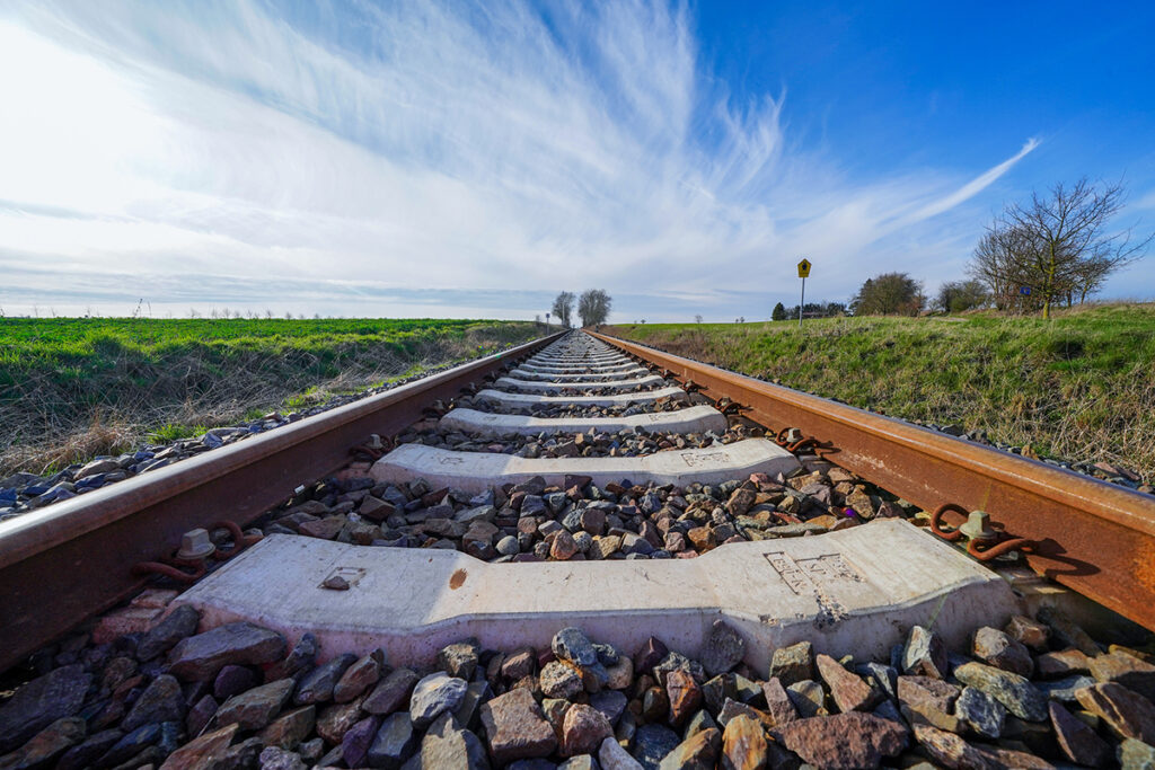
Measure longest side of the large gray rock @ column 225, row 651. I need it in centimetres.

12.7

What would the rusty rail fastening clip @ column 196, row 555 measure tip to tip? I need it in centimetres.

17.5

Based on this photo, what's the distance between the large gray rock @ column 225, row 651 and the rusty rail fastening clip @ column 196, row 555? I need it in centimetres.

18.8

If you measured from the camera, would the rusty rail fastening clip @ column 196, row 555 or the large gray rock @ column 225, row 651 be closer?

large gray rock

